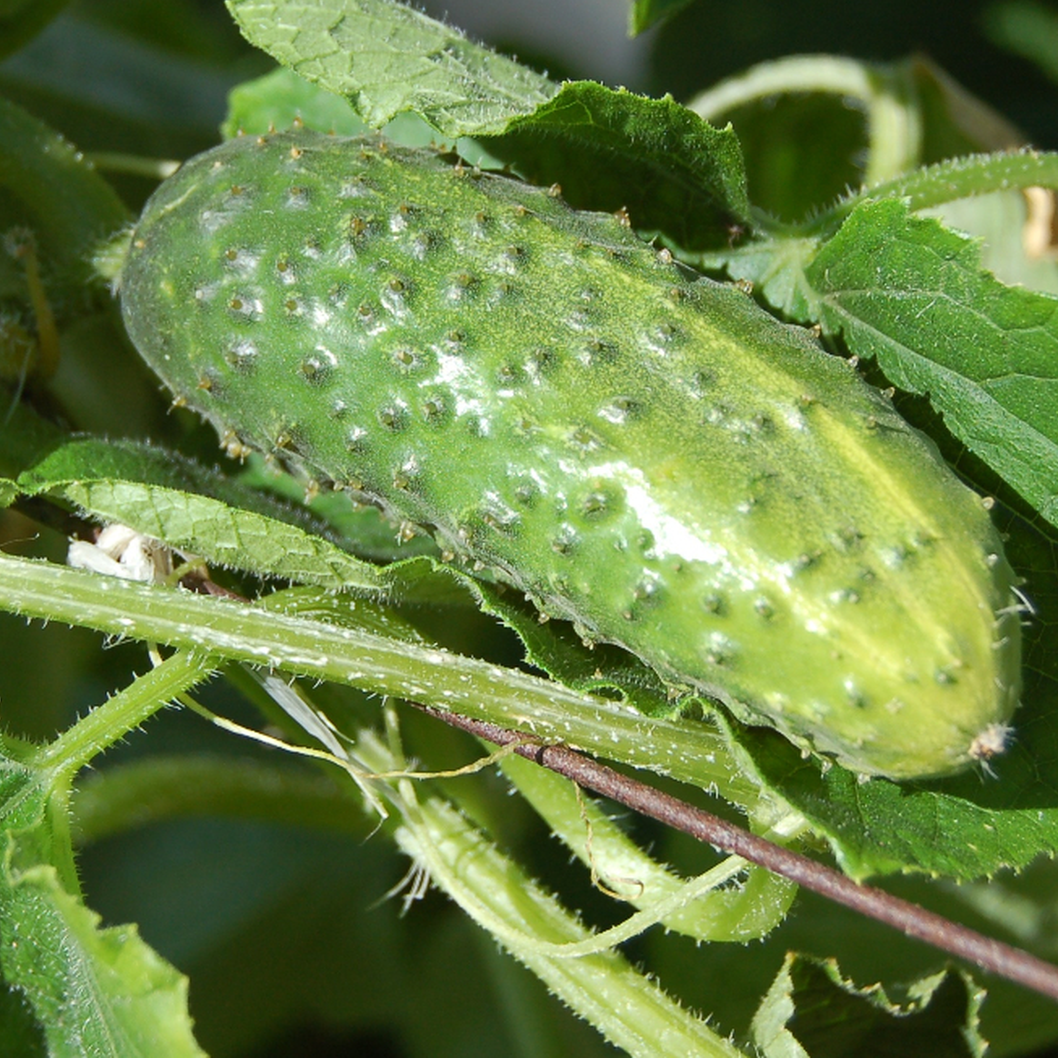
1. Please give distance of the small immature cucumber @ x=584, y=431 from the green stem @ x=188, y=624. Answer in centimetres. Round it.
4 cm
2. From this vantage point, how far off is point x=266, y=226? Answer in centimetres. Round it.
22 cm
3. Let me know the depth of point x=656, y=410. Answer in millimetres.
202 mm
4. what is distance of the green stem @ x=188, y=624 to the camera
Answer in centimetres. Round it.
21 cm
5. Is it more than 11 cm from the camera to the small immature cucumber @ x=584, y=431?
Yes
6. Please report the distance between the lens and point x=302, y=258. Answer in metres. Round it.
0.22 m
